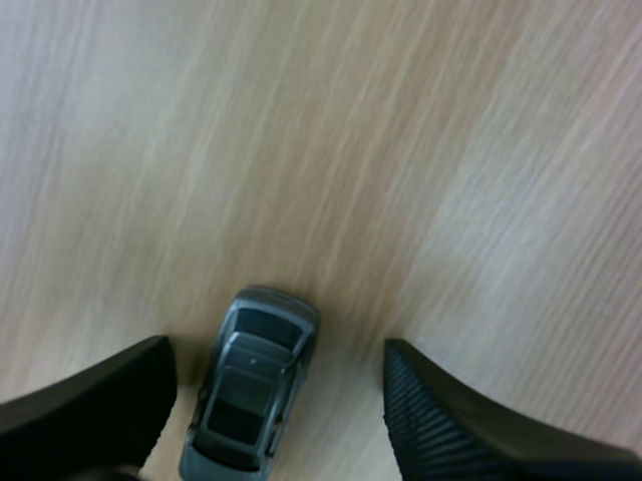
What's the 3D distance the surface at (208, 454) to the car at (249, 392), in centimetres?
2.2 cm
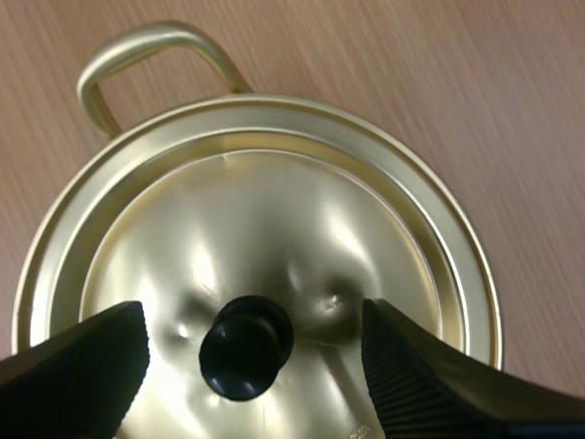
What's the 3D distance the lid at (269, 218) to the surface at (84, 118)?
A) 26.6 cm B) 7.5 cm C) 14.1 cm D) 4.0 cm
C)
